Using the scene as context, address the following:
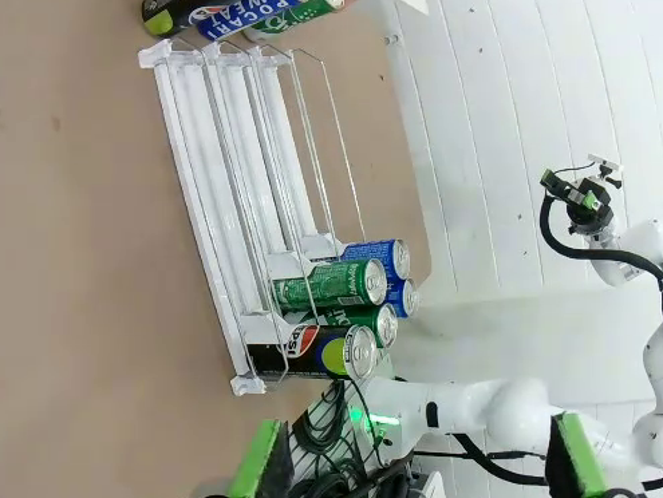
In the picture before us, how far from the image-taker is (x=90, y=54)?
39.0 cm

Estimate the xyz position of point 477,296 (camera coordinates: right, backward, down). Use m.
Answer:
(0.620, -1.991, 0.198)

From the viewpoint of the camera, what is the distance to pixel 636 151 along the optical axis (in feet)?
5.079

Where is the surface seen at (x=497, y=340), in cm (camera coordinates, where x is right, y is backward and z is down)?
(71.5, -198.1, 39.1)

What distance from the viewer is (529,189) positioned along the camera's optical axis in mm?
1787

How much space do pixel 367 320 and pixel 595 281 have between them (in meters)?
1.569

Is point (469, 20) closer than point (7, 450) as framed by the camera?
No

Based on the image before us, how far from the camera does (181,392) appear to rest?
0.451m

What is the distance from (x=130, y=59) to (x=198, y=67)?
0.300 ft

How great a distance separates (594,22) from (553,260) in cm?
95.5

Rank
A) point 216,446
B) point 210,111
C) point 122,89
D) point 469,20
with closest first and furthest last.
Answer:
point 122,89, point 216,446, point 210,111, point 469,20

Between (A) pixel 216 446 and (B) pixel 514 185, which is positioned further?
(B) pixel 514 185

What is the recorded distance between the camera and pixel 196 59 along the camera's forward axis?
497mm

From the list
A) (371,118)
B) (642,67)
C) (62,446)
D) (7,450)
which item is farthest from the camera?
(642,67)

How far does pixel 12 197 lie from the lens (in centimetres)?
32.2

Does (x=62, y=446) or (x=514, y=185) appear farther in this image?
(x=514, y=185)

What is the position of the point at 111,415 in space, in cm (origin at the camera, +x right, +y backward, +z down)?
(-19.4, -37.8, 14.3)

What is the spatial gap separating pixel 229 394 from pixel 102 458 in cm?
17.4

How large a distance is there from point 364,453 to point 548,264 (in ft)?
3.926

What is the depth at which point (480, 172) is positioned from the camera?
73.74 inches

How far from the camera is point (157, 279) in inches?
17.44

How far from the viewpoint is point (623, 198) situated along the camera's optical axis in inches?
63.54

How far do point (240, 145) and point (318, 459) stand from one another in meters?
0.620
